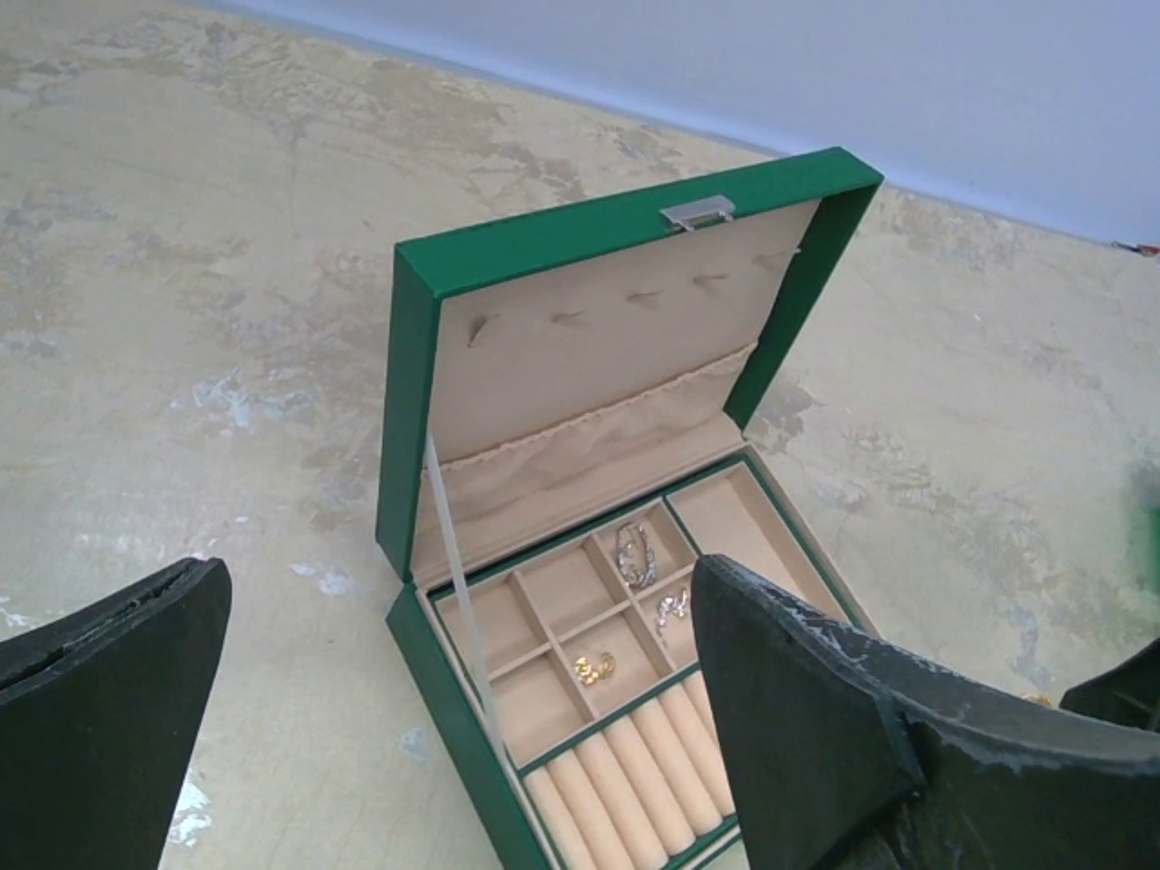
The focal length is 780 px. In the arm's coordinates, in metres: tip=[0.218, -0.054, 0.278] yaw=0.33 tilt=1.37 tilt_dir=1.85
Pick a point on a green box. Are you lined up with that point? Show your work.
Green box: at (600, 316)
Going straight down, the gripper lands at: (330, 769)
Gap right in the picture ≈ 0.080 m
Gap up in the picture ≈ 0.161 m
Picture right, in the arm's axes = (cos(yaw), sin(yaw)) = (cos(0.33), sin(0.33)) = (0.946, 0.324)
Picture up, in the arm's axes = (-sin(yaw), cos(yaw)) = (-0.324, 0.946)
Move = gap right × picture right + gap up × picture up = 0.080 × (0.946, 0.324) + 0.161 × (-0.324, 0.946) = (0.024, 0.178) m
Target = tip + move = (0.218, -0.054) + (0.024, 0.178) = (0.242, 0.124) m
Length of the move = √(0.024² + 0.178²) = 0.180 m
Lined up (within 0.02 m)? 0.180 ≥ 0.02, so no
